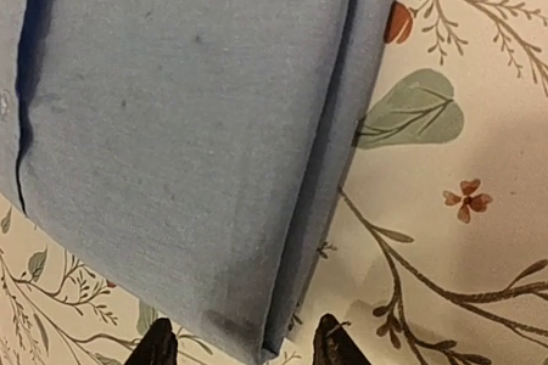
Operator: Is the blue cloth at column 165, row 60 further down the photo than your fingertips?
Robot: no
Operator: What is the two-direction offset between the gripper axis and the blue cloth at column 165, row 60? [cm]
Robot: left: 2.4 centimetres, then up: 5.1 centimetres
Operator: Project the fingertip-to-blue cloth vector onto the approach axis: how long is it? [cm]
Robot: approximately 5.9 centimetres
